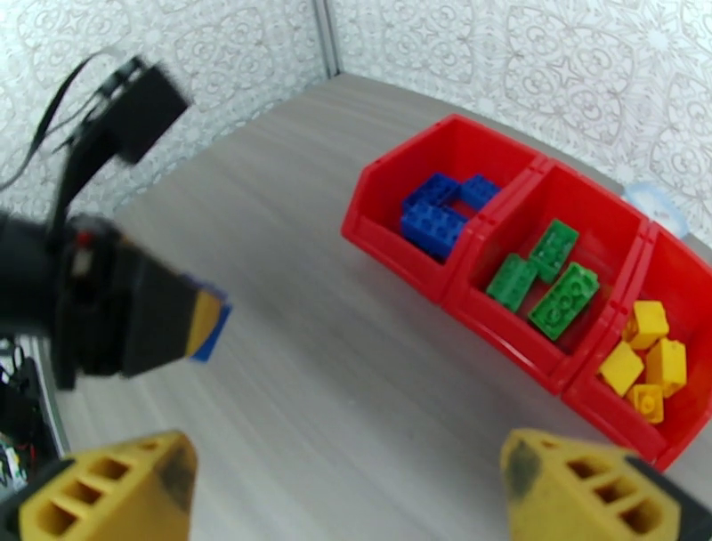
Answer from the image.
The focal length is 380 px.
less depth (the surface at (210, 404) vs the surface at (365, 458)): surface at (365, 458)
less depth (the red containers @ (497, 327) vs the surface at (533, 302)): red containers @ (497, 327)
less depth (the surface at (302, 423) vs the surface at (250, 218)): surface at (302, 423)
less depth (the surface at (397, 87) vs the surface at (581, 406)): surface at (581, 406)
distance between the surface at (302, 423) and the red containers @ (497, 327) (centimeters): 17
